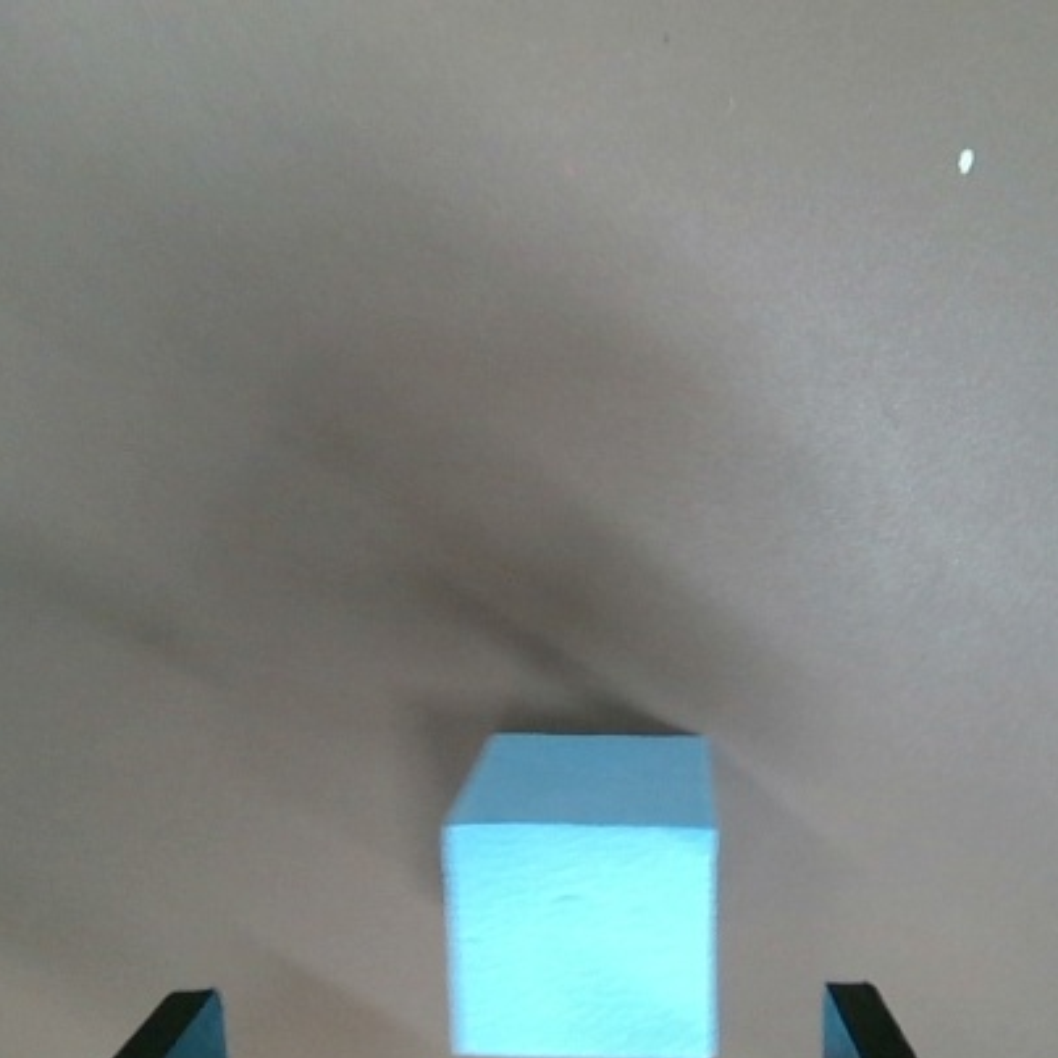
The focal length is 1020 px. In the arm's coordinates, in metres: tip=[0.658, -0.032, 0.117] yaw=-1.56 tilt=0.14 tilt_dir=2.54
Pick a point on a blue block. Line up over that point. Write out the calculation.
Blue block: pixel (581, 838)
Going straight down, the gripper lands at: (562, 840)
Offset right in the picture ≈ 0.004 m
Offset up in the picture ≈ 0.001 m
Picture right, in the arm's axes = (cos(yaw), sin(yaw)) = (cos(-1.56), sin(-1.56)) = (0.011, -1.000)
Picture up, in the arm's axes = (-sin(yaw), cos(yaw)) = (1.000, 0.011)
Move = offset right × picture right + offset up × picture up = 0.004 × (0.011, -1.000) + 0.001 × (1.000, 0.011) = (0.001, -0.004) m
Goal = tip + move = (0.658, -0.032) + (0.001, -0.004) = (0.659, -0.036) m
Length of the move = √(0.001² + (-0.004)²) = 0.004 m
Already lined up (within 0.02 m)? 0.004 < 0.02, so yes
